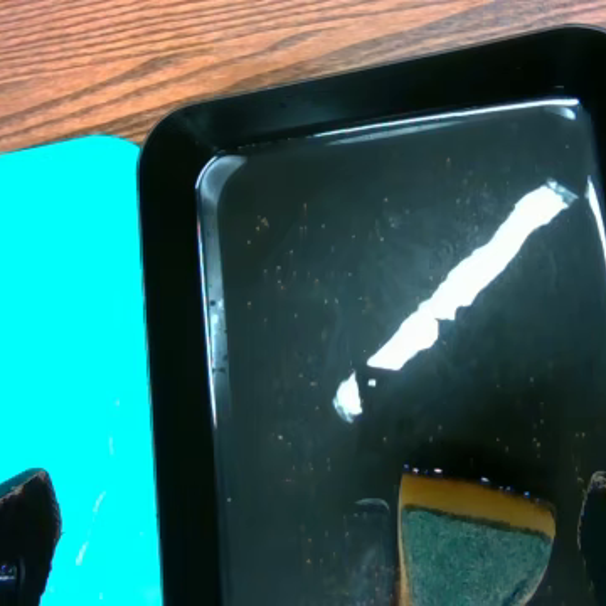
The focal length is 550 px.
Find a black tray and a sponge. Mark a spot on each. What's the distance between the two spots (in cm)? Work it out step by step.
Black tray: at (330, 186), depth: about 23.5 cm
Sponge: at (477, 529), depth: about 19.5 cm
Offset in the image plane: about 14.1 cm
Depth offset = 23.5 - 19.5 = 4.0 cm
Straight-line distance = sqrt(offset in the image plane^2 + depth offset^2) = sqrt(14.1^2 + 4.0^2) = 14.7 cm
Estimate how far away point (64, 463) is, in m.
0.266
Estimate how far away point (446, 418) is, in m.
0.218
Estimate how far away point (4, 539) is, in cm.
7.9
